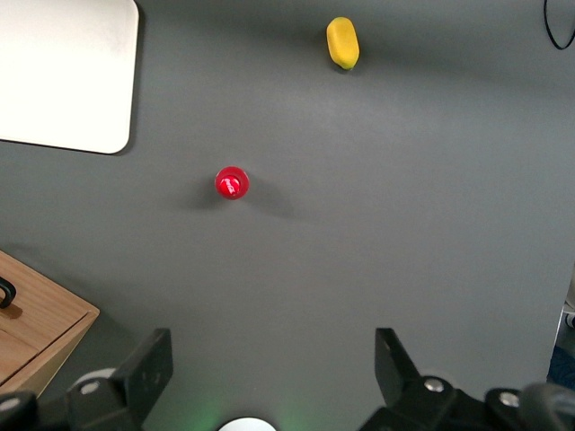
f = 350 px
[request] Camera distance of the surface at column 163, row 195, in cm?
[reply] Somewhere near 63.3 cm.
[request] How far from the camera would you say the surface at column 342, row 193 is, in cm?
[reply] 68.0 cm, roughly.
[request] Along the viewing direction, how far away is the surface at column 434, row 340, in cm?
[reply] Its depth is about 75.4 cm.
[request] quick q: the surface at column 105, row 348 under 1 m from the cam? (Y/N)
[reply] Y.
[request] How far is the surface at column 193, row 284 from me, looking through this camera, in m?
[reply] I'd say 0.664 m.
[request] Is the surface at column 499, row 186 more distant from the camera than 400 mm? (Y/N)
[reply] Y.
